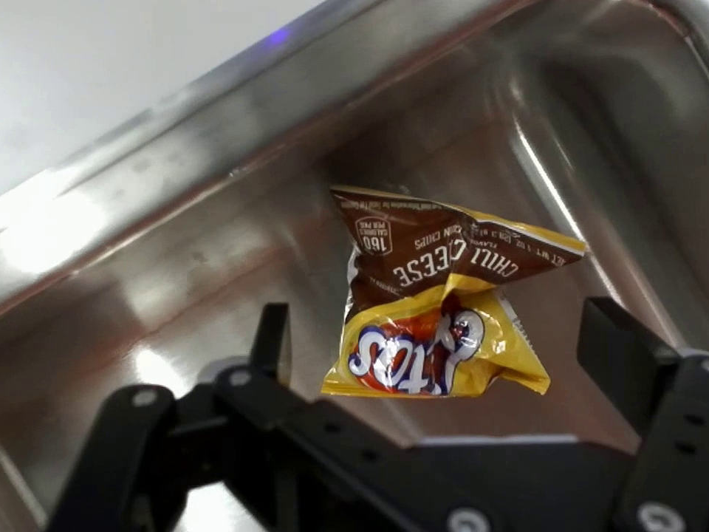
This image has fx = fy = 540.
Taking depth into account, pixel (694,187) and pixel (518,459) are 20.1 centimetres apart.
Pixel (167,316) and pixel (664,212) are 25.3 centimetres apart.
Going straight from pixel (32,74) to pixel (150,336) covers 14.1 centimetres.
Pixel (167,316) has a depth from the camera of 28.1 centimetres.
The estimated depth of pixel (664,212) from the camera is 26.7 centimetres.
